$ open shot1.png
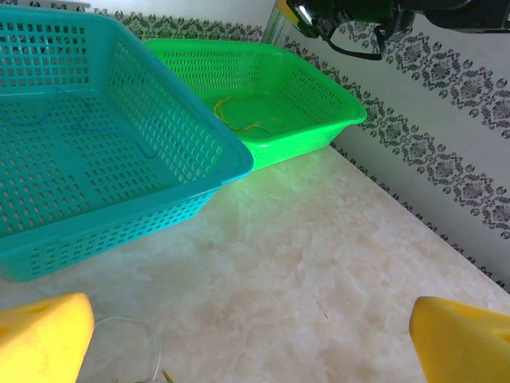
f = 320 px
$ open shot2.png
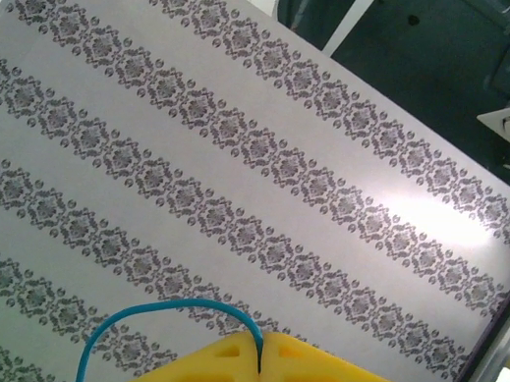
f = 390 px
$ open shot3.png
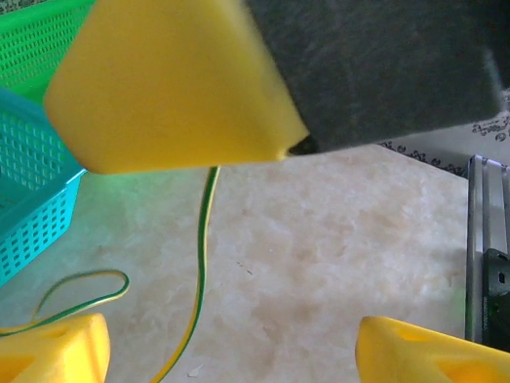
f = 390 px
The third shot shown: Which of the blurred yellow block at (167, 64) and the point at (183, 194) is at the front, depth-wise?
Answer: The blurred yellow block at (167, 64), it seems.
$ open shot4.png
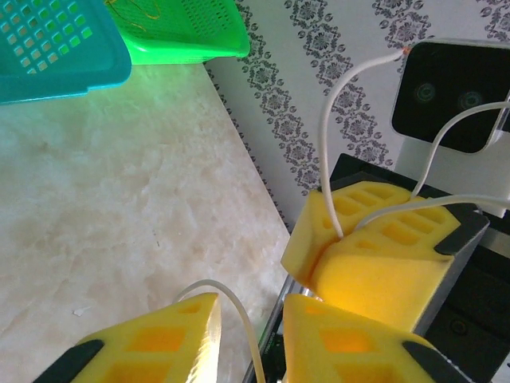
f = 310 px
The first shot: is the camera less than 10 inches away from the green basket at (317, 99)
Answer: no
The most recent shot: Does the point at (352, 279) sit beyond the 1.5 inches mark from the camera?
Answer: yes
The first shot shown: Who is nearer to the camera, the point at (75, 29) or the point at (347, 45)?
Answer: the point at (75, 29)
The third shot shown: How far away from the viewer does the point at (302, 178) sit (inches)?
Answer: Its depth is about 20.3 inches.
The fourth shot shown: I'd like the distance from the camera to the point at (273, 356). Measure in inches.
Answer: Somewhere near 18.0 inches.
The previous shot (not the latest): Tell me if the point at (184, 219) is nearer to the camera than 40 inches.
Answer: yes
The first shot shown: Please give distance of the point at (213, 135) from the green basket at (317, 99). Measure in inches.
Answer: Straight line: 14.5 inches.
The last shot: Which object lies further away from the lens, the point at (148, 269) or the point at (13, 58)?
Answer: the point at (148, 269)
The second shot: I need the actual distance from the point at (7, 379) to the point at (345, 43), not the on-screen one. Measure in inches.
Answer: It's about 134.8 inches.
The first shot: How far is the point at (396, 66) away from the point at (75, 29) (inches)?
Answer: I'd say 21.5 inches.
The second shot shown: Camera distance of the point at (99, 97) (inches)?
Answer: That's 24.6 inches.
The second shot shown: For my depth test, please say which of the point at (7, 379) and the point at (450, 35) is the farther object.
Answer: It would be the point at (450, 35).
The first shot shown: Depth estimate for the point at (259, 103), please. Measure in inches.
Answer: The point at (259, 103) sits about 26.2 inches away.
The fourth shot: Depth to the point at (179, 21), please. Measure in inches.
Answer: 22.2 inches from the camera.
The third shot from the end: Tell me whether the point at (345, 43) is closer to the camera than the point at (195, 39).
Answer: no
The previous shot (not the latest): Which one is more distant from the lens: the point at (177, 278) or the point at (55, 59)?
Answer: The point at (55, 59) is further.
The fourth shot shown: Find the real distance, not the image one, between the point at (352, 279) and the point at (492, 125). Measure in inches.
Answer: Roughly 3.6 inches in a straight line.
